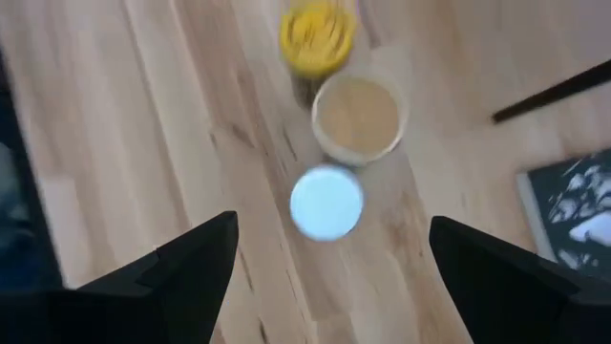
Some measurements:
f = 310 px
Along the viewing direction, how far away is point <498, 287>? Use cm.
Close to 7.4 centimetres.
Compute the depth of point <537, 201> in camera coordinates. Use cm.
Point <537, 201> sits about 27.2 centimetres away.
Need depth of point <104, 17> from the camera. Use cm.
Around 31.9 centimetres.
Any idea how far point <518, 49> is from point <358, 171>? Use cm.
Best guess: 19.3 centimetres.
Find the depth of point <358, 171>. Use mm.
Depth: 299 millimetres.
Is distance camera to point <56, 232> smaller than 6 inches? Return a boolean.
False
